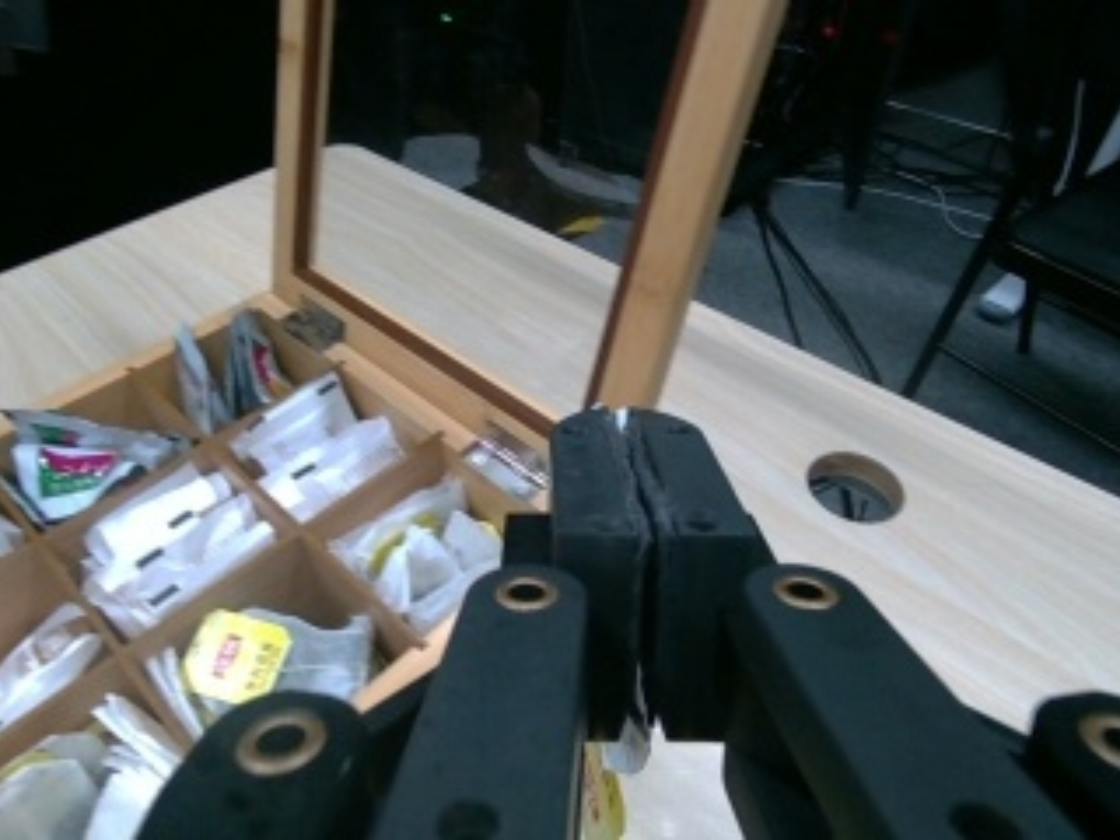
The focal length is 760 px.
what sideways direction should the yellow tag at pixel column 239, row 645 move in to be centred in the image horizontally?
Right

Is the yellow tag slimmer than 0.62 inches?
No

